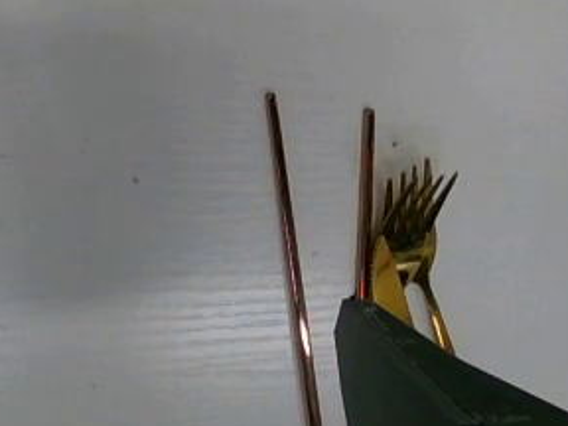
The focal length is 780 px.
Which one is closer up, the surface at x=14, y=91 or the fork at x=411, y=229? surface at x=14, y=91
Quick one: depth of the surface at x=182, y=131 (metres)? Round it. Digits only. 0.26
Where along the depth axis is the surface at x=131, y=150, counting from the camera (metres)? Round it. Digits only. 0.26
